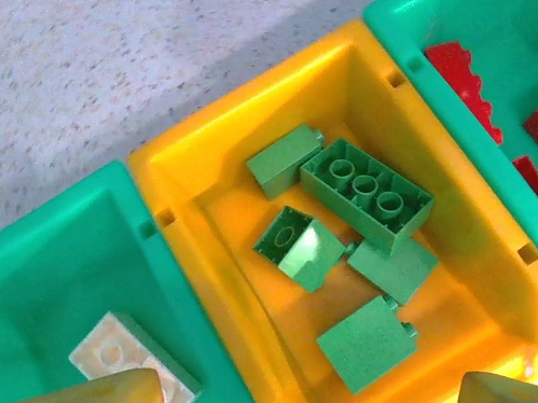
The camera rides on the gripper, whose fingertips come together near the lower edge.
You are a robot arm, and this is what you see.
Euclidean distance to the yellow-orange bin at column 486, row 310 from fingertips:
6 inches
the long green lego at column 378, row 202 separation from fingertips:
5 inches
